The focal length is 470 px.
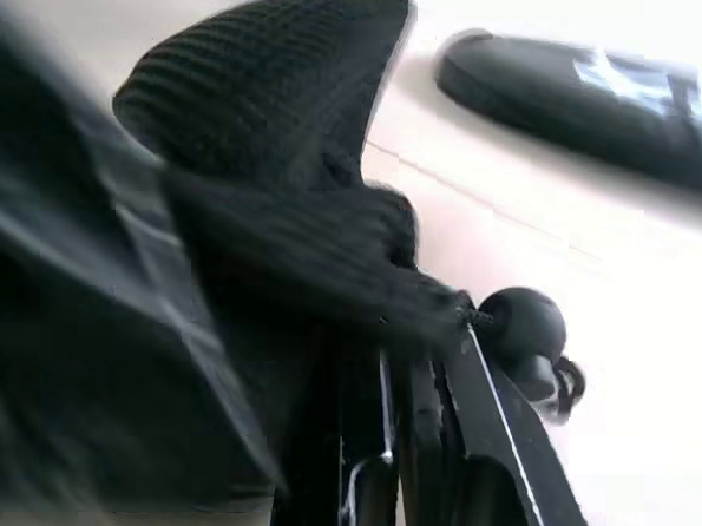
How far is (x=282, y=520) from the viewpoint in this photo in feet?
0.17

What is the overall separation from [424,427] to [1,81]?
8.1cm

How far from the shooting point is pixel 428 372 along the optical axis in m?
0.07

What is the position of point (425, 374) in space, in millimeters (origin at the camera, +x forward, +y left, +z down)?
(68, -11, 16)

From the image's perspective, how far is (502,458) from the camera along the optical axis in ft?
0.18

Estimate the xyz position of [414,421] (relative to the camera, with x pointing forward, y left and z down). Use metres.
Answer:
(0.063, -0.009, 0.021)

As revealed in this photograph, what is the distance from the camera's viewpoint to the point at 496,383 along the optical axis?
0.07 m

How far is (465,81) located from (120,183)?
0.743 ft

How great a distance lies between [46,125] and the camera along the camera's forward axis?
7.3 cm

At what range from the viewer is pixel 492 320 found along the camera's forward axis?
89 mm

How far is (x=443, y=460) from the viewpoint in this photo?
6.1 cm

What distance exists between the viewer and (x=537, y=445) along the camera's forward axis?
0.06m

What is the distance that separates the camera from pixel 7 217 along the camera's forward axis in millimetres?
73

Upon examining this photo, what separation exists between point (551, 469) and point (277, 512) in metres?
0.03

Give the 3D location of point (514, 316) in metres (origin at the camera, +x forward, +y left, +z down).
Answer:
(0.087, -0.030, 0.010)
